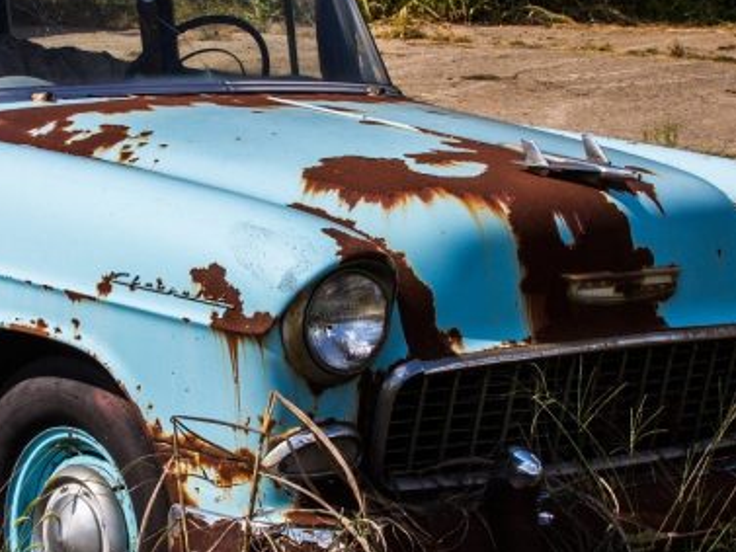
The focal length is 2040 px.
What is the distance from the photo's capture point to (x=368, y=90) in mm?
5038

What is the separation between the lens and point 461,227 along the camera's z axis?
145 inches

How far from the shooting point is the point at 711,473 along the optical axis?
13.1 ft

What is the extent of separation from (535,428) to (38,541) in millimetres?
944

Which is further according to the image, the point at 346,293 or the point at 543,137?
the point at 543,137

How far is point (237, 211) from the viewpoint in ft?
11.6

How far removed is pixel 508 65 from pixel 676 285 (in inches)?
288

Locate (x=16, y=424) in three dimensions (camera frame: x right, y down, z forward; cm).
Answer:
(-66, 28, 379)

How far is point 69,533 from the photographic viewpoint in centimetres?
372

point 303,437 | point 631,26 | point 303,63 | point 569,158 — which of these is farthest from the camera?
point 631,26

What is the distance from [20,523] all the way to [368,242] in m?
0.89

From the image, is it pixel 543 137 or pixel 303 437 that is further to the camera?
pixel 543 137

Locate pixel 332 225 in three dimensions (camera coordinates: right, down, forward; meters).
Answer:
(-0.06, -0.09, 3.52)

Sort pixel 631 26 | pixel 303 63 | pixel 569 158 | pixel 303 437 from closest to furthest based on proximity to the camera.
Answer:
pixel 303 437 < pixel 569 158 < pixel 303 63 < pixel 631 26

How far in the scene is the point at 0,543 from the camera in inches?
152

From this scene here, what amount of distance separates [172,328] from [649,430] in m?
1.01

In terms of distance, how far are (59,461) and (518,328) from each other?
88 centimetres

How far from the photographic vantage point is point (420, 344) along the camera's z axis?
3575 mm

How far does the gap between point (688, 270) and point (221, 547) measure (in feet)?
3.79

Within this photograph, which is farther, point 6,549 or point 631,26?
point 631,26

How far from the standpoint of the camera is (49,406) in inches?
147

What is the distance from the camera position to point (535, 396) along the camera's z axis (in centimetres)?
369

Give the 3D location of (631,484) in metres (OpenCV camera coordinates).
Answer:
(0.49, 0.39, 3.86)
